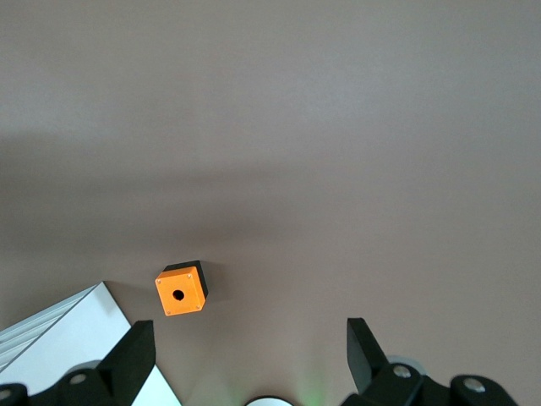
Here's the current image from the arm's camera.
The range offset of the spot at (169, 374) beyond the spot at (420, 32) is 0.18 meters.
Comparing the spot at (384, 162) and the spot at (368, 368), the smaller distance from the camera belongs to the spot at (368, 368).
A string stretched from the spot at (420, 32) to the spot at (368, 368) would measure 0.59 meters.
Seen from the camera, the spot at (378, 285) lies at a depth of 0.66 meters.
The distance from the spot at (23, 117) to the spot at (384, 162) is 0.67 meters.
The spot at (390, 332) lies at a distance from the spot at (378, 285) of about 0.11 meters.
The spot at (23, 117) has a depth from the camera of 0.60 meters.
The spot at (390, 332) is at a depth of 0.68 meters.
